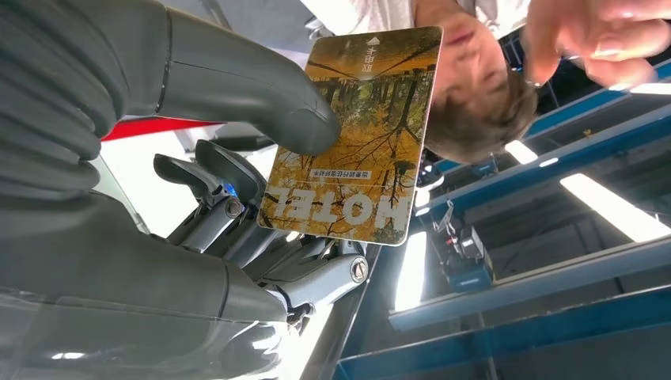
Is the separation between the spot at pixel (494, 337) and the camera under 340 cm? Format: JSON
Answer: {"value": true}
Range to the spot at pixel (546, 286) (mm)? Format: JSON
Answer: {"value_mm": 2253}
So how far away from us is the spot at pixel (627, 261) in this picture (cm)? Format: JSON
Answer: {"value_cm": 210.4}
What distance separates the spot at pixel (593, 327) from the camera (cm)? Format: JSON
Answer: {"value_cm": 194.3}
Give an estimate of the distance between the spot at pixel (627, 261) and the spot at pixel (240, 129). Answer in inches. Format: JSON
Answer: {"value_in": 95.4}
